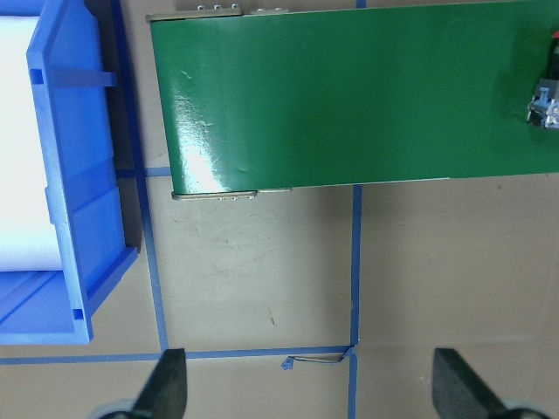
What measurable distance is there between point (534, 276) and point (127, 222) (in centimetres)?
49.1

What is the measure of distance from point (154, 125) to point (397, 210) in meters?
0.29

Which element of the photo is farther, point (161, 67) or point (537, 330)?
point (537, 330)

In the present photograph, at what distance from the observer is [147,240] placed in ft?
1.54

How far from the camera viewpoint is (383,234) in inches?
18.64

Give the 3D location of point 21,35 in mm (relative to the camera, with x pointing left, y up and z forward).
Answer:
(248, 165, 380)

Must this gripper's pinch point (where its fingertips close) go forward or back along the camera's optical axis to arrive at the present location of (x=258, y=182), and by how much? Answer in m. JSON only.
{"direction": "forward", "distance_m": 0.220}

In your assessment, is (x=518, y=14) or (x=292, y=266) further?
(x=292, y=266)

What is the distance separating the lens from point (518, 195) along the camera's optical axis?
46.2 cm

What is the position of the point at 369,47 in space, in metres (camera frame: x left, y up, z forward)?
(-0.074, 0.139, 0.347)

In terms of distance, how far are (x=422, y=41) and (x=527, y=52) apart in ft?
0.31

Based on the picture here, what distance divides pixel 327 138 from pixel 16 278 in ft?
1.20

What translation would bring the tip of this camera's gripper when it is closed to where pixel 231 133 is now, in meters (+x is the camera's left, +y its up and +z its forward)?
(0.059, 0.127, 0.207)

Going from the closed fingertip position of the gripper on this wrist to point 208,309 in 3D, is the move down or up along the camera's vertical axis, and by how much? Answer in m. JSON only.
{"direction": "down", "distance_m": 0.066}

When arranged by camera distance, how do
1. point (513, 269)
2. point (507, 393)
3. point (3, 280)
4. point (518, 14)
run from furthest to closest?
point (507, 393), point (513, 269), point (3, 280), point (518, 14)

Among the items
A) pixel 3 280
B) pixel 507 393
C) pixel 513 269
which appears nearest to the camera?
pixel 3 280

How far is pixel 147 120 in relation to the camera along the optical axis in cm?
43.1

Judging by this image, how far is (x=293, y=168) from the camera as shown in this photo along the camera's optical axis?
1.237 feet

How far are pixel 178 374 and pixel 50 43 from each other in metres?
0.27

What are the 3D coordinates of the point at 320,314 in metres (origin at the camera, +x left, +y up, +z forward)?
(-0.046, -0.132, 0.503)

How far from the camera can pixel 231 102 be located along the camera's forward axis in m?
0.36

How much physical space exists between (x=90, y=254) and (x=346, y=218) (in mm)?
270

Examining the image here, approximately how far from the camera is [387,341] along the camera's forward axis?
51.6 cm

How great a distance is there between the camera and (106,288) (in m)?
0.39

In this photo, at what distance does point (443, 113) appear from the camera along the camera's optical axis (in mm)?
365

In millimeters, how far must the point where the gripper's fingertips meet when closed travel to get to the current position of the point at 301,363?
390

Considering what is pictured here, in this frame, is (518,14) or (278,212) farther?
(278,212)
